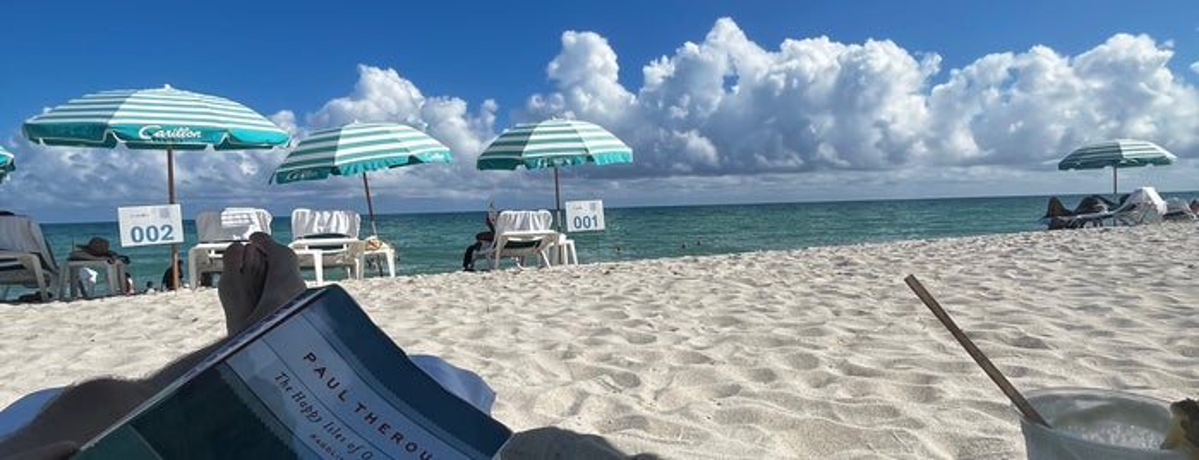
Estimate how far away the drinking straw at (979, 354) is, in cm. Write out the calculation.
Edge pixels: (905, 276), (1041, 425)
Real size: about 23.4 cm
Size in pixels = sqrt((1041 - 905)^2 + (425 - 276)^2) = 202 px
Focal length: about 700 px
Distance from the camera = focal length * real size / size in pixels = 700 * 23.4 / 202 = 81.1 cm
